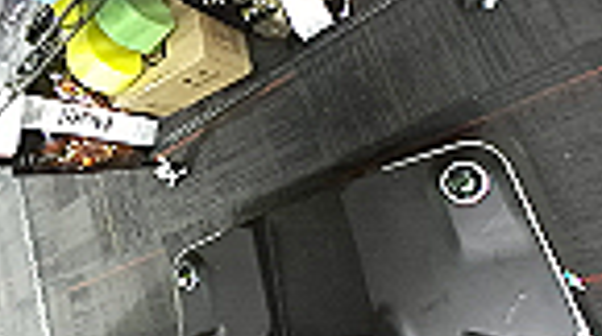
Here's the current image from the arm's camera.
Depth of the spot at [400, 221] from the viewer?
528 mm
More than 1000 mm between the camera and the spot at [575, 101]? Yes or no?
No
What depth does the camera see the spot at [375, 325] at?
528 mm
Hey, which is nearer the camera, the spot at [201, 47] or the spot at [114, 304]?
The spot at [201, 47]
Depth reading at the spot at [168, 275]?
1152 mm
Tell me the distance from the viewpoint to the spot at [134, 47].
618 mm
